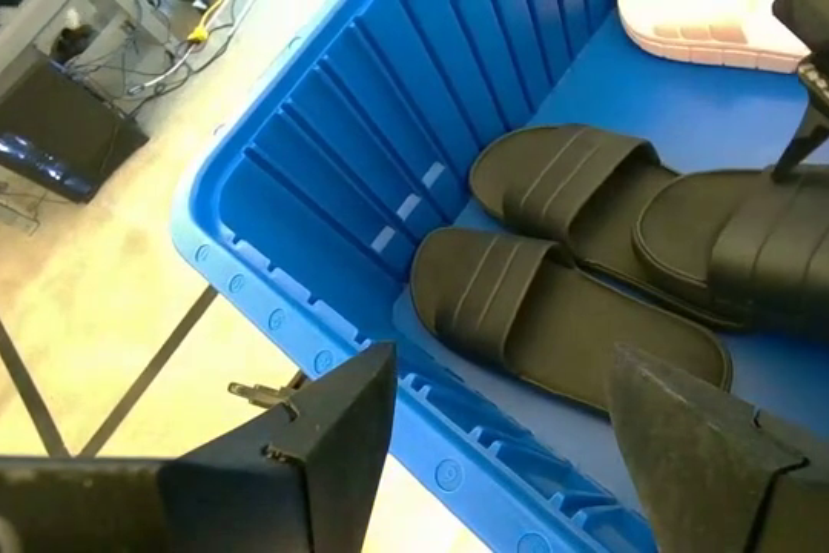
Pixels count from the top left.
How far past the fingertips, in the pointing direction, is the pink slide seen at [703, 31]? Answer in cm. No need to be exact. 32 cm or so.
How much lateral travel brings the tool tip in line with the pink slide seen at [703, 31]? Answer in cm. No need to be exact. Something like 18 cm to the right.
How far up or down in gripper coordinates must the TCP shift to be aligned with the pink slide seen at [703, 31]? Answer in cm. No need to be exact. Move the gripper 11 cm up.
